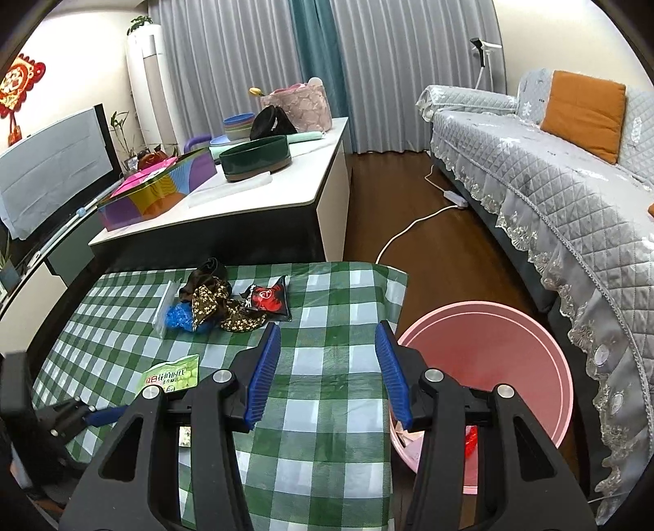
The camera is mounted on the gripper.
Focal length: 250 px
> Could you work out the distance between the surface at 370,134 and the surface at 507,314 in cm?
around 202.9 centimeters
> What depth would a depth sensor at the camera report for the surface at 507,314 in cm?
around 28.2 centimeters
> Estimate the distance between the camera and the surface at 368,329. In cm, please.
around 26.5 centimeters
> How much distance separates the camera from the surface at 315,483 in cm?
around 14.7 centimeters
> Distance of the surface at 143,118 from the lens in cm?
around 137.8 centimeters
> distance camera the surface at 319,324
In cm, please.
around 28.3 centimeters
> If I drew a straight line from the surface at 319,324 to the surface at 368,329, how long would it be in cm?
around 5.7 centimeters
